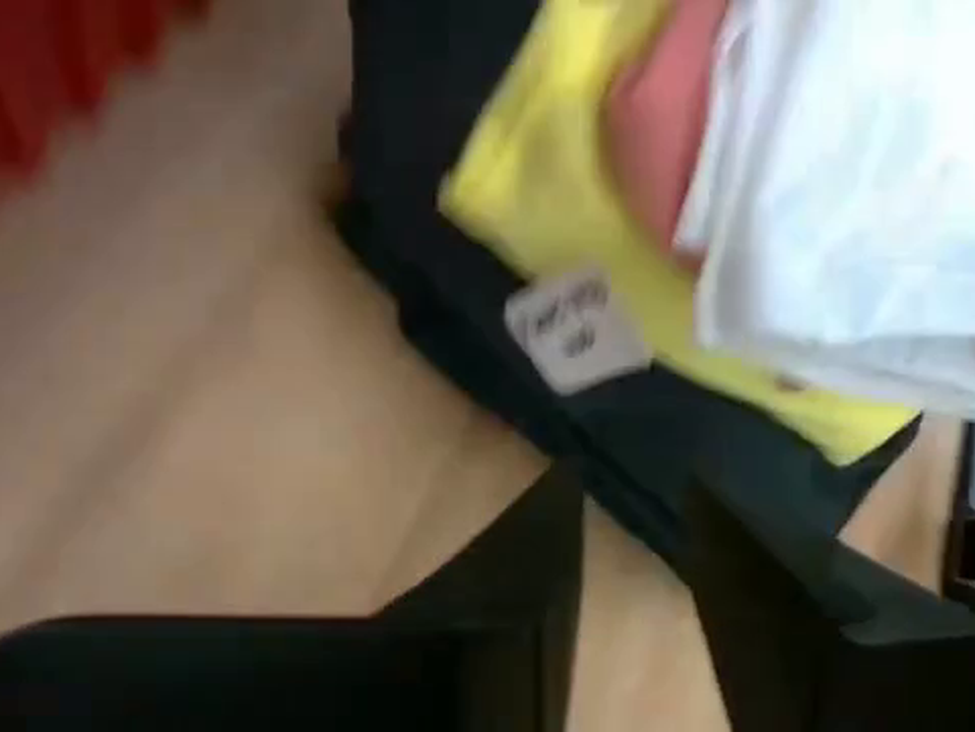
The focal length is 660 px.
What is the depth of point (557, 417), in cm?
25.8
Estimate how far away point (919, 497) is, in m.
0.403
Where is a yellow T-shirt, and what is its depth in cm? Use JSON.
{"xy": [531, 196], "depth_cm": 18.3}
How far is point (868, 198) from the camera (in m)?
0.162
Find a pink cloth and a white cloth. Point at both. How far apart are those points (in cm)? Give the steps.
Pink cloth: at (657, 102), depth ≈ 15.9 cm
White cloth: at (882, 222), depth ≈ 16.2 cm
Gap in the image plane ≈ 6.3 cm
Depth gap = 16.2 − 15.9 = 0.3 cm
Distance = √(gap in the image plane² + depth gap²) = √(6.3² + 0.3²) = 6.3 cm
